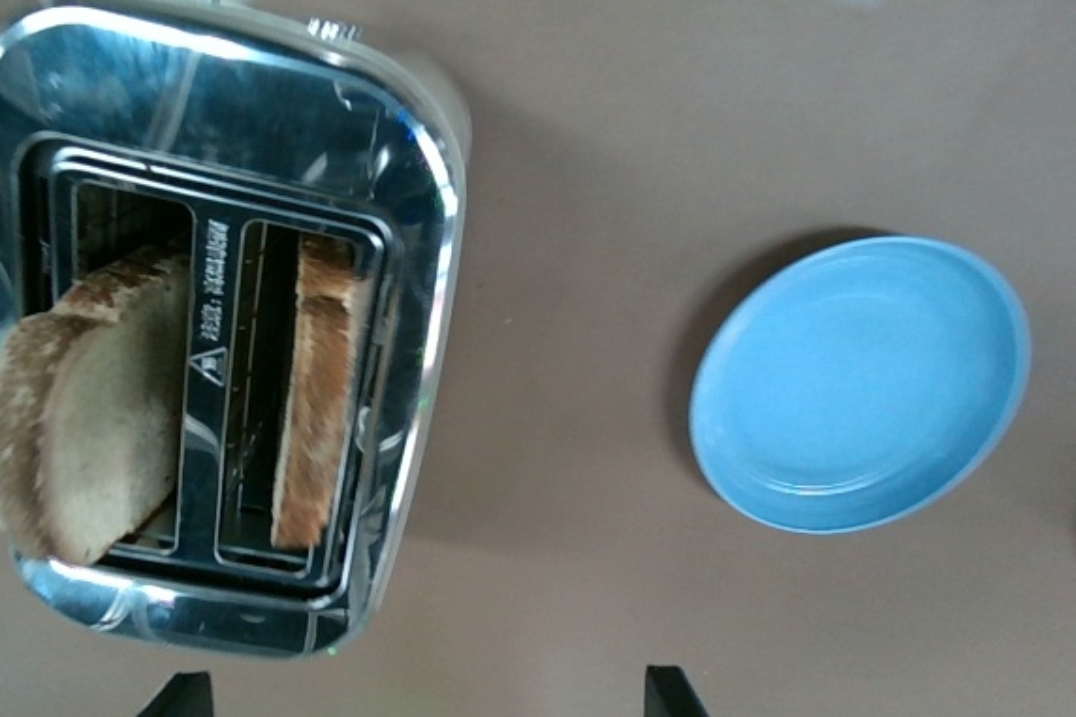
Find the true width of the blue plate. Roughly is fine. Around 20 cm across.
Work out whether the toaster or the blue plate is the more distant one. The more distant is the blue plate.
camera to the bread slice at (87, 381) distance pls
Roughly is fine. Close to 22 cm.
